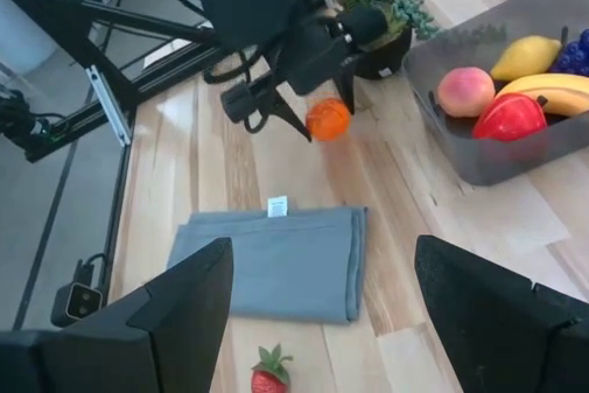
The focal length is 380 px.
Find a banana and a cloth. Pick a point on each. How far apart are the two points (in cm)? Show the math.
Banana: pixel (574, 93), depth ≈ 32.7 cm
Cloth: pixel (300, 251), depth ≈ 38.6 cm
Difference across the image ≈ 27.9 cm
Depth difference = 38.6 - 32.7 = 5.9 cm
Distance = √(difference across the image² + depth difference²) = √(27.9² + 5.9²) = 28.5 cm
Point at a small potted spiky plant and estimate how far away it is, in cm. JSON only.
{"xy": [385, 50], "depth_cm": 44.2}
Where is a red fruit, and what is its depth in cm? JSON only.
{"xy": [512, 119], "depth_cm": 32.1}
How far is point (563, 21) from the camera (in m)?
0.380
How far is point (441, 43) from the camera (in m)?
0.377
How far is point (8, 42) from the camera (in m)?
3.630
